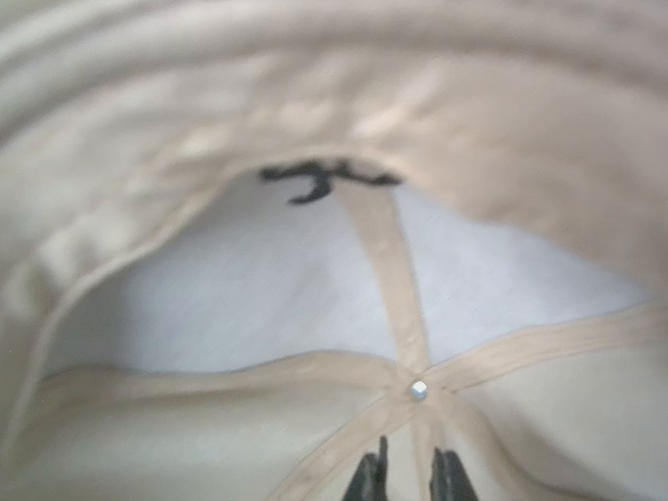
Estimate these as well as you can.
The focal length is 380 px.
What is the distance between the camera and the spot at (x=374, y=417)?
Depth: 15.8 cm.
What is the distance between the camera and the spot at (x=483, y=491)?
Depth: 15.0 cm.
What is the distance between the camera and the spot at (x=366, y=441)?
Depth: 15.8 cm.
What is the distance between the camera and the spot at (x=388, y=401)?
Depth: 15.7 cm.
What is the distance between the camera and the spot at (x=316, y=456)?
Depth: 16.0 cm.
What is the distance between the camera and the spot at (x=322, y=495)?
Depth: 15.8 cm.
